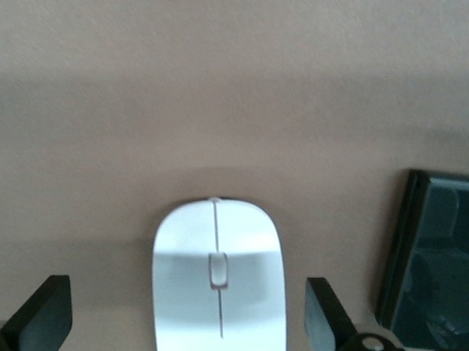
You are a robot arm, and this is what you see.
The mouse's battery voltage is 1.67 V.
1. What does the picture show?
A white computer mouse lies on a plain brownish surface between two dark gripper fingers, with a dark glossy object at the right edge.
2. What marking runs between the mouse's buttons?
A thin dark line
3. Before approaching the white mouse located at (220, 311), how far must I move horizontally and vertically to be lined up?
1.3 centimeters right, then 0.6 centimeters down
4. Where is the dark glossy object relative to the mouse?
To the right of it
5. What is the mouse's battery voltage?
The mouse's battery voltage is 1.67 V.
